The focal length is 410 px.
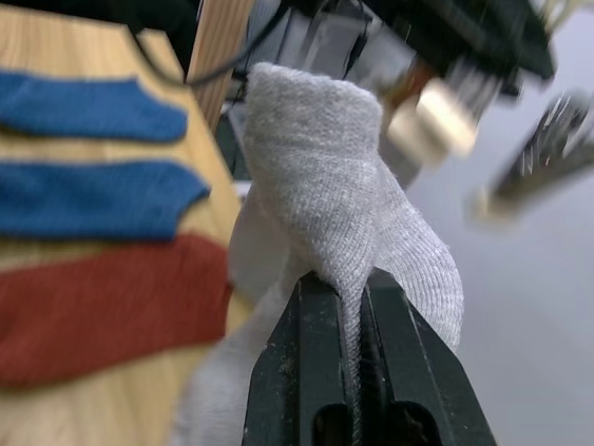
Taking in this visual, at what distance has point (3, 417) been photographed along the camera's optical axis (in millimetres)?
222

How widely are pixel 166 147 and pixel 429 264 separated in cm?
36.5

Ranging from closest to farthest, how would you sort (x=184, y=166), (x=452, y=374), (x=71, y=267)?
(x=452, y=374)
(x=71, y=267)
(x=184, y=166)

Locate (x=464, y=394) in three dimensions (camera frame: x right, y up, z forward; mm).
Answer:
(25, -26, 60)

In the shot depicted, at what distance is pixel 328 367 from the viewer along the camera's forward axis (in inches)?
2.43

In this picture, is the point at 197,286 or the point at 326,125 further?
the point at 197,286

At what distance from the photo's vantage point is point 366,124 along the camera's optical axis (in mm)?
88

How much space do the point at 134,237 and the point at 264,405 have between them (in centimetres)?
29.3

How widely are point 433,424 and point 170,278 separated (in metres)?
0.285

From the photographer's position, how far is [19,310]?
0.248 meters

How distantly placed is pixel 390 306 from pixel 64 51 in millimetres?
501

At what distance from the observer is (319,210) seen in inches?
3.28

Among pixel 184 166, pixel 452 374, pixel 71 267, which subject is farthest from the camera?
pixel 184 166

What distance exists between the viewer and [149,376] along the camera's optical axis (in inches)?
10.48

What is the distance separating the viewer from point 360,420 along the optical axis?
67 mm

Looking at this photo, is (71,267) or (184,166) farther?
(184,166)

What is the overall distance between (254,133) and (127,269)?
0.254 meters

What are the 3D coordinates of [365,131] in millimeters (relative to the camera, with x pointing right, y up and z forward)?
(15, 20, 88)

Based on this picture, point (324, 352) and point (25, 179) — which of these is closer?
point (324, 352)

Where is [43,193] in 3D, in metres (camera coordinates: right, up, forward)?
(-0.187, 0.022, 0.305)

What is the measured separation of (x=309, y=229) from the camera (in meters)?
0.083

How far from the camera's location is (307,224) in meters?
0.083

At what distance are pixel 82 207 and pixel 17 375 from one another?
5.04 inches
